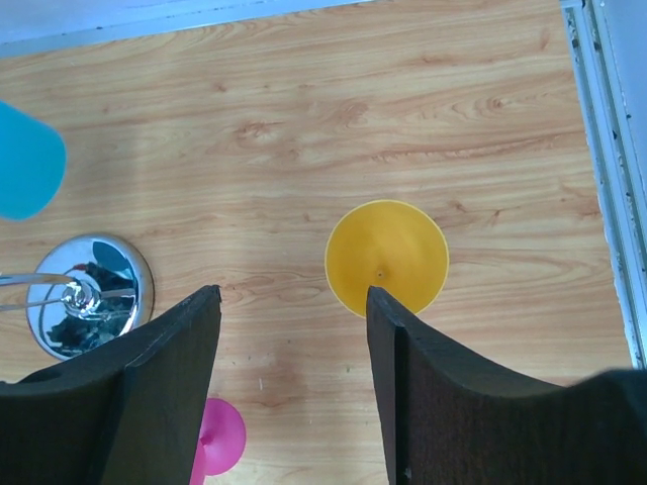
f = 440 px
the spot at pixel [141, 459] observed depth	7.9 centimetres
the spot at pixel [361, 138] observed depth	48.5 centimetres
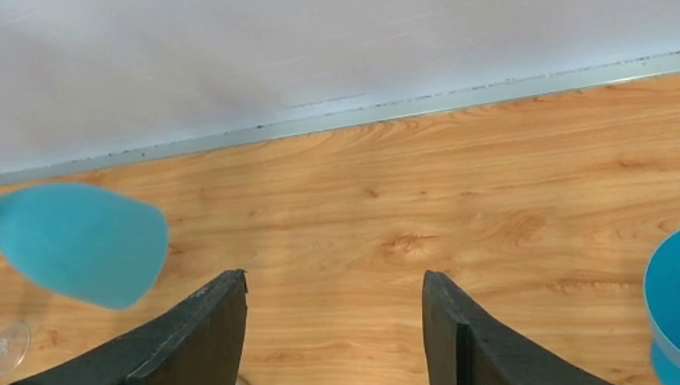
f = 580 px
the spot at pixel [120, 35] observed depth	61.9 centimetres
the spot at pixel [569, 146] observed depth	53.2 centimetres
